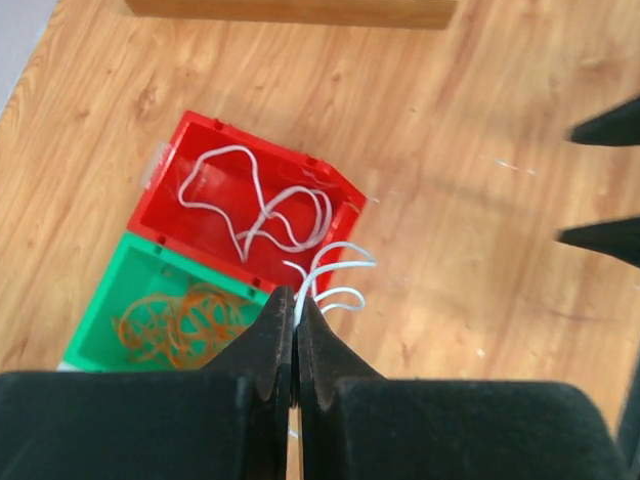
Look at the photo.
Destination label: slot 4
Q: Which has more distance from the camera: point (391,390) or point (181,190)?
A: Point (181,190)
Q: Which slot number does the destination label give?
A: slot 4
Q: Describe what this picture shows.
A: A dark gripper holds pale strands near a red bin with white cord in it and a green bin with orange strands in it, all over a wood-grain surface.
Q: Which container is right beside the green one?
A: the red bin
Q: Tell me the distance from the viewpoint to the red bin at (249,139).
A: Approximately 15.1 inches
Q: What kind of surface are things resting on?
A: They are resting on a light brown surface with a wood grain.
